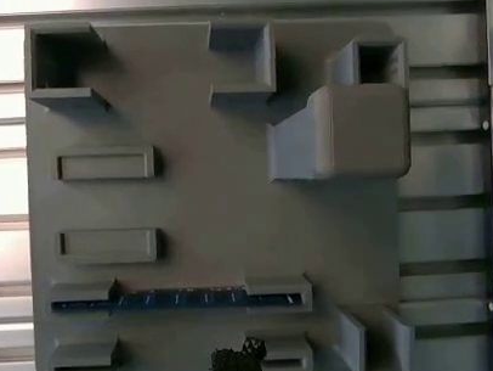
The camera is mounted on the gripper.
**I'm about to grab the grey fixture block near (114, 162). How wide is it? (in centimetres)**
~1.8cm

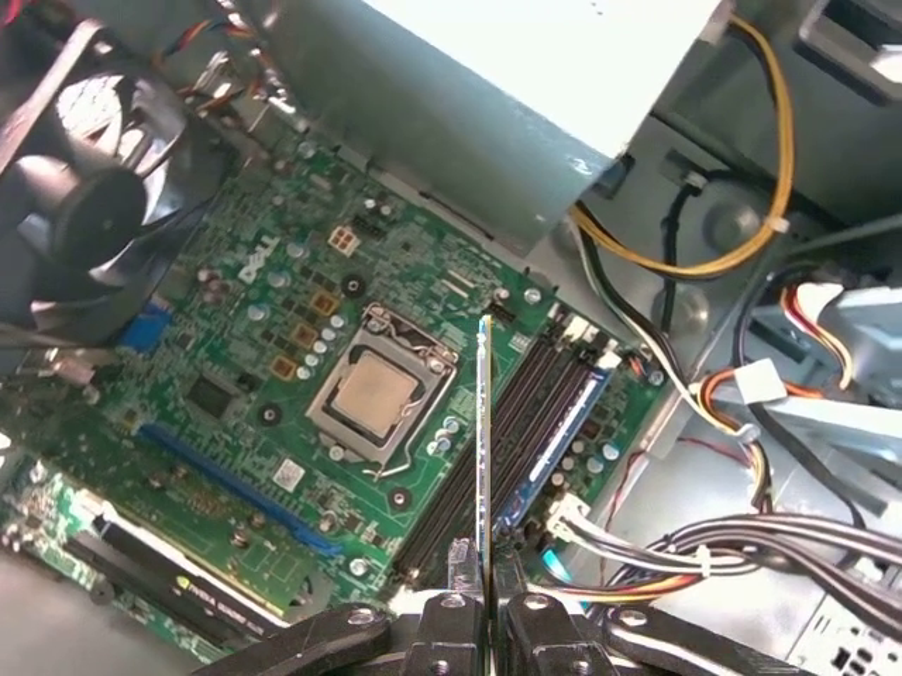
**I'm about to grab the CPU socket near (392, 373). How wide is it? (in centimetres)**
~4.9cm

